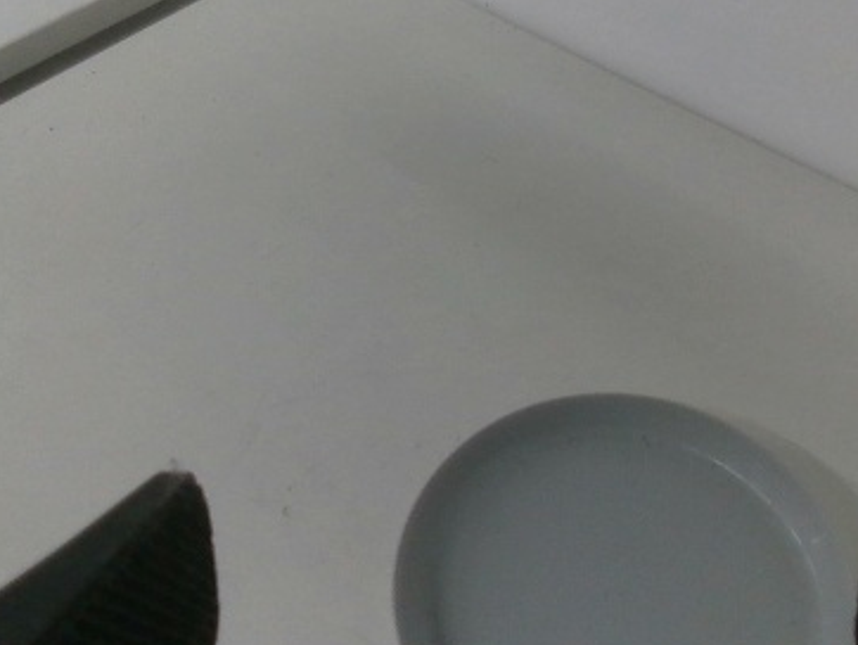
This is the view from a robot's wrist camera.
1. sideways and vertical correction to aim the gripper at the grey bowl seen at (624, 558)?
Right by 5.6 cm and down by 21.8 cm
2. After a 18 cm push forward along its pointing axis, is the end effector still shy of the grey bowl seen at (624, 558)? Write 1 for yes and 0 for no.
1
